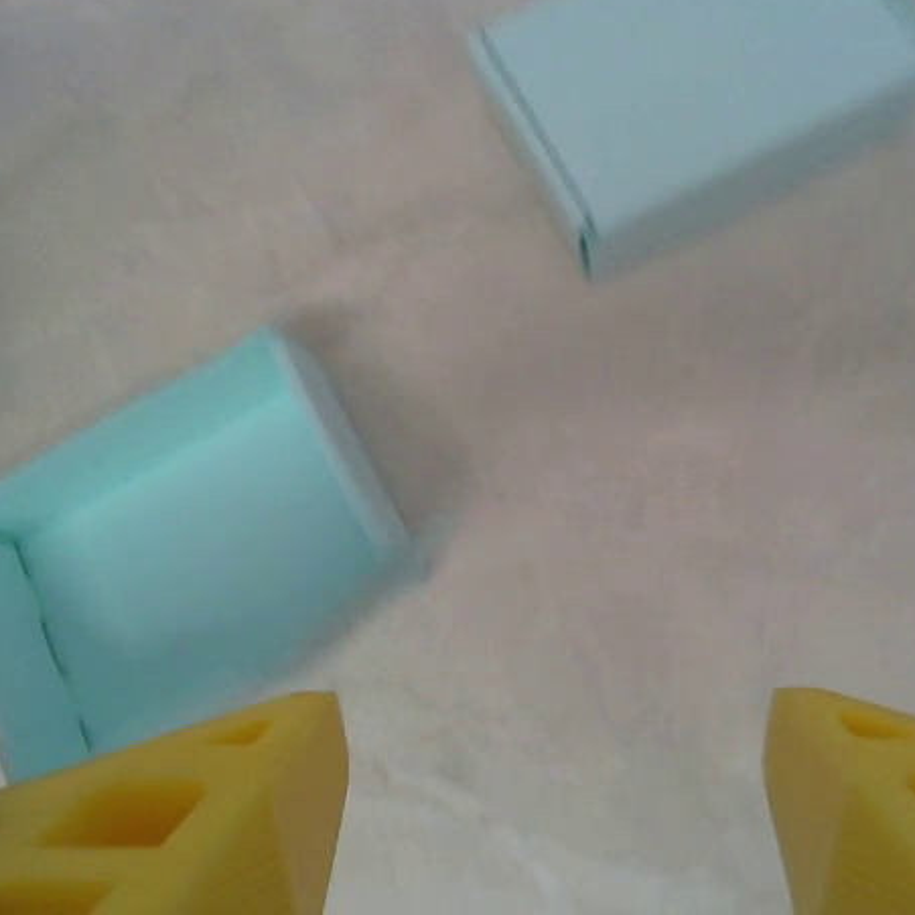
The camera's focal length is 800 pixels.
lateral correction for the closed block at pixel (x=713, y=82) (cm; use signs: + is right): +6
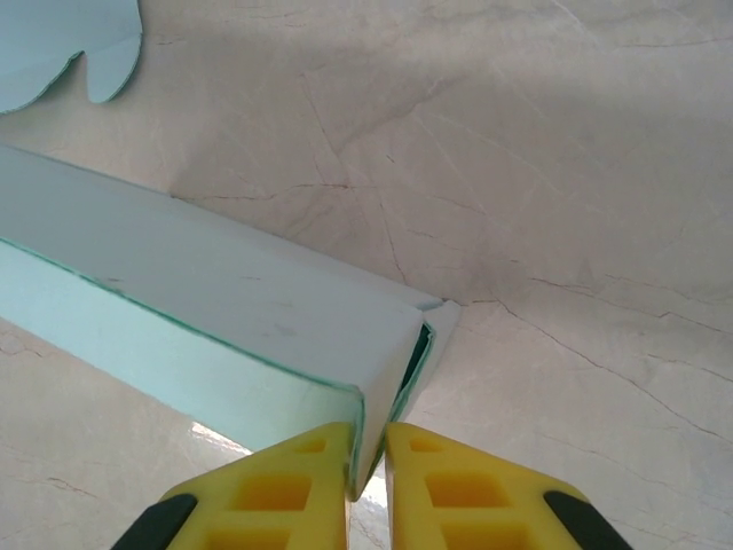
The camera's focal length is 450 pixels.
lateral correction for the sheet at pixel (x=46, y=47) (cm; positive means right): -18
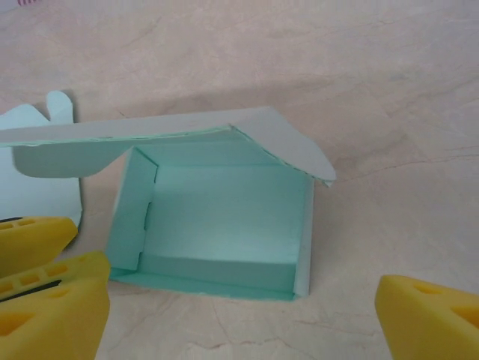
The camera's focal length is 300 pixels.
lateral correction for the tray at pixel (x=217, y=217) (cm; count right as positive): -2
